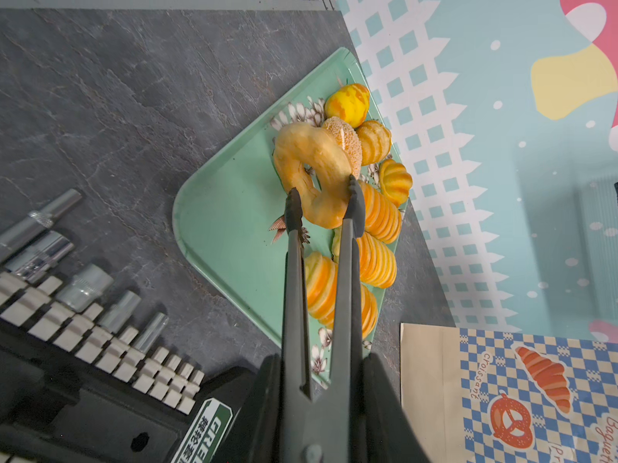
What's the depth of the spot at pixel 102,137 in this frame?
[a] 5 centimetres
[b] 19 centimetres
[c] 7 centimetres
[d] 12 centimetres
Answer:
[b] 19 centimetres
Where along the depth axis is the doughnut at 317,168, counting from the camera?
[a] 22 centimetres
[b] 12 centimetres
Answer:
[a] 22 centimetres
Hey, which is nearer the camera, the spot at pixel 331,78 or the spot at pixel 196,144?
[a] the spot at pixel 196,144
[b] the spot at pixel 331,78
Answer:
[a] the spot at pixel 196,144
Which object lies further away from the lens, the spot at pixel 209,298 or the spot at pixel 355,67?
[a] the spot at pixel 209,298
[b] the spot at pixel 355,67
Answer:
[b] the spot at pixel 355,67
Work out how far the spot at pixel 41,48 is from the camera's viewpoint.
[a] 28 centimetres
[b] 17 centimetres
Answer:
[b] 17 centimetres
how far away is the spot at pixel 305,142 from the camera in this shot
[a] 41 centimetres
[b] 22 centimetres
[c] 78 centimetres
Answer:
[b] 22 centimetres
